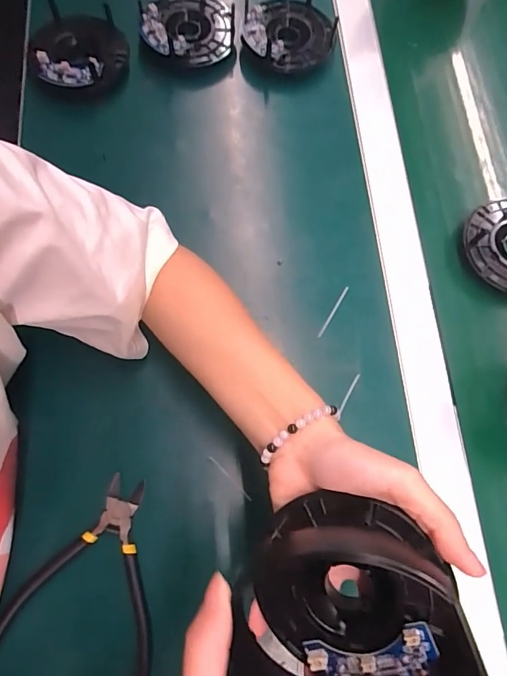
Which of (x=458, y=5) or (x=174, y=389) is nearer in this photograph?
(x=174, y=389)

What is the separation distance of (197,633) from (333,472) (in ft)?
0.318

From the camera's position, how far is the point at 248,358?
272mm

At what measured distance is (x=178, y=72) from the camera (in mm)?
465

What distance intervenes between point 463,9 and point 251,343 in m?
0.666

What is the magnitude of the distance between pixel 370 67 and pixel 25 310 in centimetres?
61.3

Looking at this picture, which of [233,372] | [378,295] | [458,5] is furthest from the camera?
[458,5]

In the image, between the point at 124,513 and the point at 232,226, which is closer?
the point at 124,513

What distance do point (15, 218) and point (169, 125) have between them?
0.894ft

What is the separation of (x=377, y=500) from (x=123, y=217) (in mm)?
231

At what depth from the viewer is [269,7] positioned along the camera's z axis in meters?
0.482

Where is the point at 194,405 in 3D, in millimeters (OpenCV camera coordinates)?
(-49, 57, 348)

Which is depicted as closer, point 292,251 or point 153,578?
point 153,578

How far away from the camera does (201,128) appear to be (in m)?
0.429

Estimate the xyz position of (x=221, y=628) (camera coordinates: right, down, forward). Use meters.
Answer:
(-0.014, 0.126, 0.177)

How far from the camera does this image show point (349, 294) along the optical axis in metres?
0.398

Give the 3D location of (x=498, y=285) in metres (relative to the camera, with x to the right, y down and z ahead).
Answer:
(0.229, -0.048, 0.406)

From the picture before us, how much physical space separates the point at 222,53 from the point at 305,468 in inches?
17.77

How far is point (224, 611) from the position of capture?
180 mm

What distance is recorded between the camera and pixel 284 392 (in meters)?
0.257

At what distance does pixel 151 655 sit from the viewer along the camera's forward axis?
29.4 cm

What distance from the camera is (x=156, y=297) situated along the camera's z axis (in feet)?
0.998

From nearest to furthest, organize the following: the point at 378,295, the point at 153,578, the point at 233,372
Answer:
the point at 233,372
the point at 153,578
the point at 378,295
